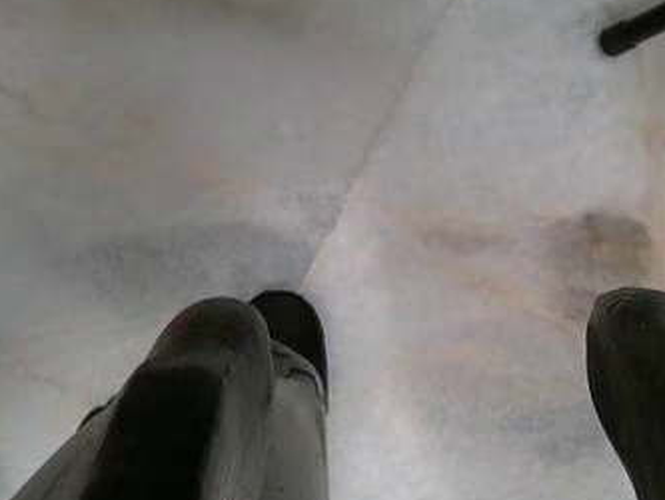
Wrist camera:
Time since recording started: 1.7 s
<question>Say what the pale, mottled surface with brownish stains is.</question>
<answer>A marble-like floor</answer>
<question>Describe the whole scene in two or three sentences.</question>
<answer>The camera looks down at a pale, marble-like surface with grey and brownish patches and a thin line running diagonally across it. Dark gripper parts reach in from the bottom left and the right edge. A dark, rod-like object pokes into view at the top right corner.</answer>
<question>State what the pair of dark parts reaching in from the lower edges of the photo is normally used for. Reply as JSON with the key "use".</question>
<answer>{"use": "gripping and holding objects"}</answer>
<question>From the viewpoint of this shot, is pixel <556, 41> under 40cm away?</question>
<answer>No</answer>
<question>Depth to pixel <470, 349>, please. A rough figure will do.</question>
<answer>About 63cm</answer>
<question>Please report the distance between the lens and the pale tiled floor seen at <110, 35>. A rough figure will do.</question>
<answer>About 63cm</answer>
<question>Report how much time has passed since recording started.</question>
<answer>1.7 seconds have passed since recording started.</answer>
